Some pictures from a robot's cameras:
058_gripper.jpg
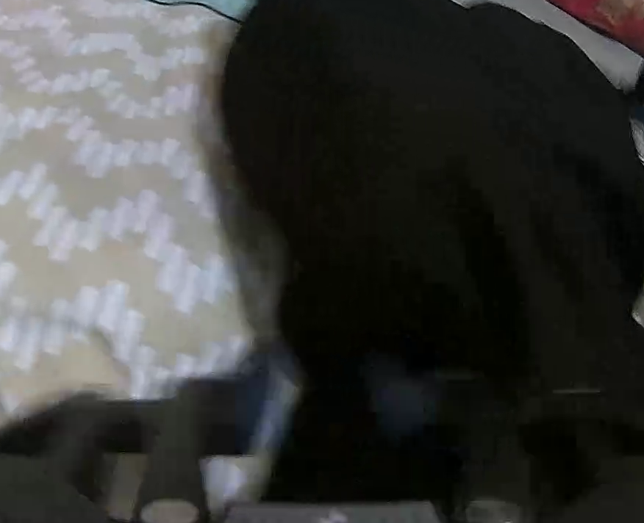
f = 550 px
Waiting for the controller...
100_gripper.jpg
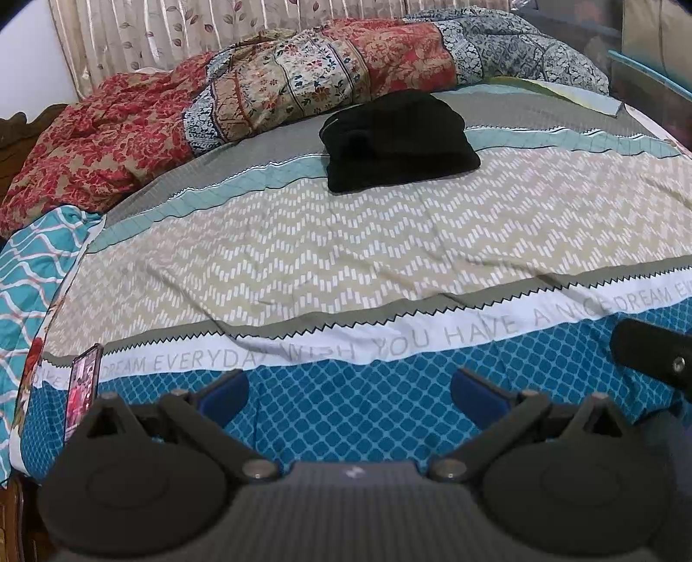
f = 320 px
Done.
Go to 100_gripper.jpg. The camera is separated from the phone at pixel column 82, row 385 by 29 centimetres.
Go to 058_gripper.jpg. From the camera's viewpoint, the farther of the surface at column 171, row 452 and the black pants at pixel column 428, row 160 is the black pants at pixel column 428, row 160.
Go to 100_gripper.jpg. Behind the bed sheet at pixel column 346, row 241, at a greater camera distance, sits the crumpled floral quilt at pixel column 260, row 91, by 21 centimetres.
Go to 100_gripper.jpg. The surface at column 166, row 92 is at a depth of 70 centimetres.
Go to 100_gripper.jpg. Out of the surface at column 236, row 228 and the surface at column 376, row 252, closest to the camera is the surface at column 376, row 252.
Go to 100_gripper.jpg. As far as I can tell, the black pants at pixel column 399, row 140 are 39 centimetres from the camera.
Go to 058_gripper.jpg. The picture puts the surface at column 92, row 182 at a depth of 16 centimetres.
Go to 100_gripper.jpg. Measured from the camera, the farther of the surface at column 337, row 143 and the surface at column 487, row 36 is the surface at column 487, row 36.
